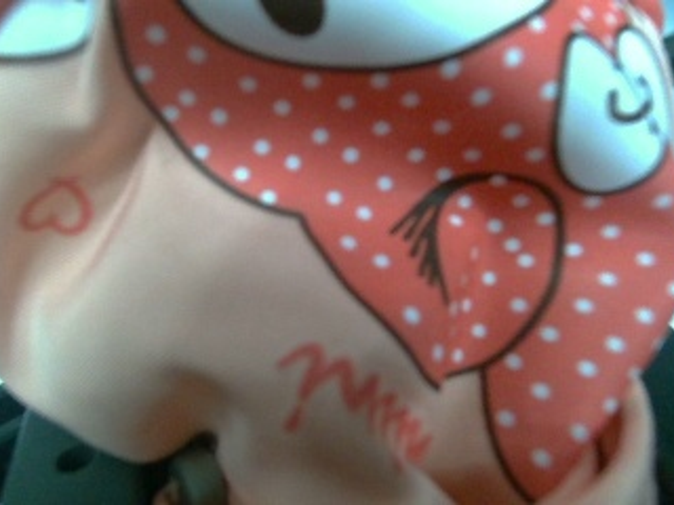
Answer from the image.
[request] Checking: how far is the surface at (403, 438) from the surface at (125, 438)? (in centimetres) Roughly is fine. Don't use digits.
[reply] Four centimetres
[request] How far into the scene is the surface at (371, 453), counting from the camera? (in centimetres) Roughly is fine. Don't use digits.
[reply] Six centimetres
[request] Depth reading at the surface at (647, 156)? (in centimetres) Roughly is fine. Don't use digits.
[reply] Six centimetres
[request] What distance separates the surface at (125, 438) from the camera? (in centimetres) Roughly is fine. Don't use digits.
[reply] Six centimetres
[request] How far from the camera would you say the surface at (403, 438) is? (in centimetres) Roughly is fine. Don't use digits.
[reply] Six centimetres
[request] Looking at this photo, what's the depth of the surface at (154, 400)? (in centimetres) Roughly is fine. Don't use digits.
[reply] Six centimetres
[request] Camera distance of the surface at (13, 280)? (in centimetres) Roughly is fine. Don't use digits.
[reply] Six centimetres
